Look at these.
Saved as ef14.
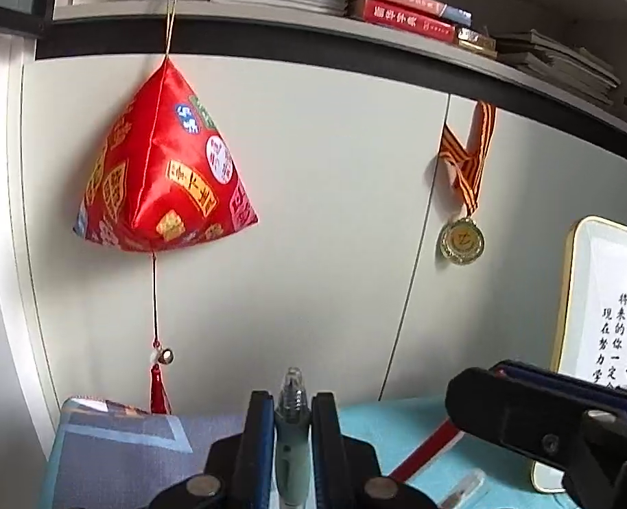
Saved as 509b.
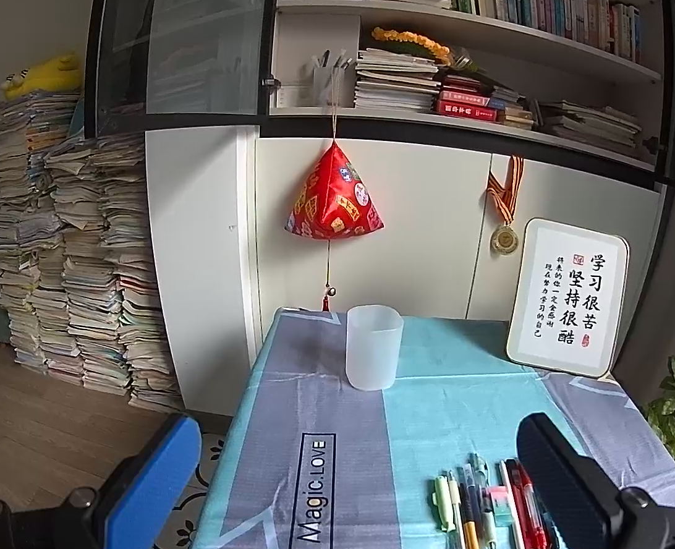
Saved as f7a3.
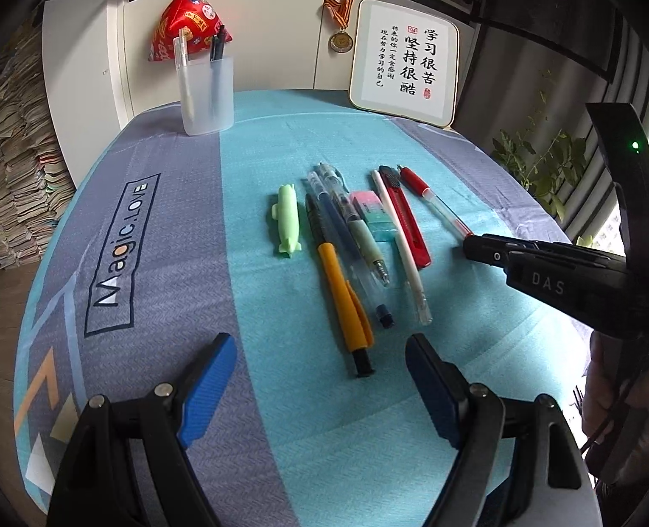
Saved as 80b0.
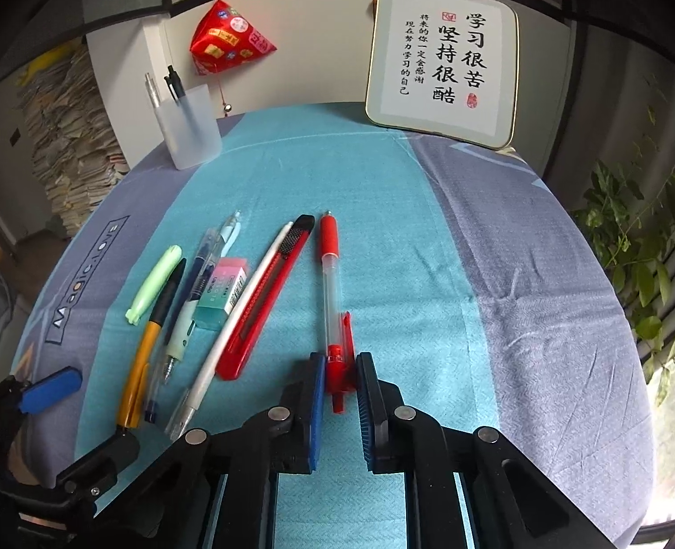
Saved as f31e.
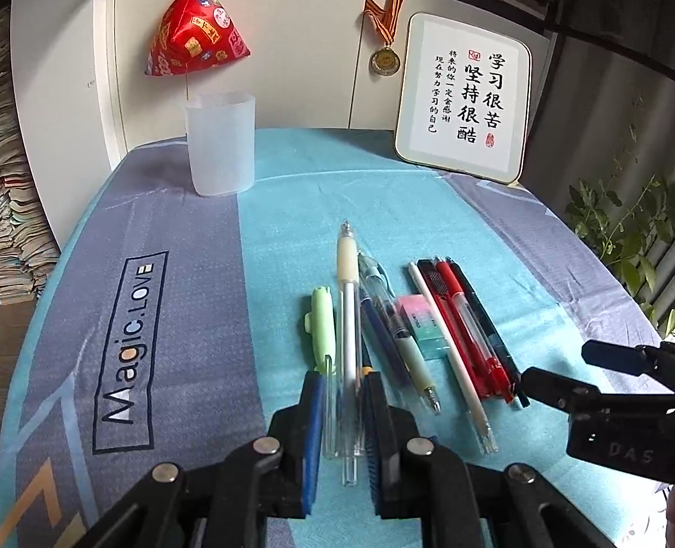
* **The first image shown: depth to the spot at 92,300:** 48.4 cm.
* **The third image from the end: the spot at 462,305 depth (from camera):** 14.8 cm.
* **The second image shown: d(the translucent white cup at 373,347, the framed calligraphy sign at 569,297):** 33.7 cm.
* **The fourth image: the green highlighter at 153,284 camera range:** 15.6 cm.
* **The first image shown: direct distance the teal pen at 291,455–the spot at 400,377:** 58.2 cm.
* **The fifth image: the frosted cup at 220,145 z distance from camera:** 28.4 cm.
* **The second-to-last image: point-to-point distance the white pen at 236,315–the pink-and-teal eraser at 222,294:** 1.6 cm.
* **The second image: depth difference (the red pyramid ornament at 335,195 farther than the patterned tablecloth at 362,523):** 39.9 cm.
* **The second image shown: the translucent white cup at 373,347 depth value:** 46.5 cm.
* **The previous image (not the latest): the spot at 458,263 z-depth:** 16.2 cm.
